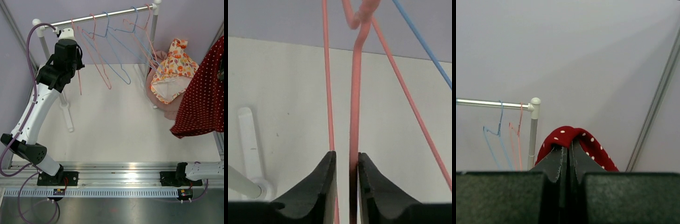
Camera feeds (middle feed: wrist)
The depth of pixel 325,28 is 21 inches.
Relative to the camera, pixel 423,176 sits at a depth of 21 inches.
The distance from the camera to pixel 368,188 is 4 inches.
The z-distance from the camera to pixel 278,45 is 25 inches.
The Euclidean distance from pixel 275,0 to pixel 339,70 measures 8 inches.
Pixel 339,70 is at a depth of 25 inches.
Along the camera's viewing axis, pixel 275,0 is 21 inches out.
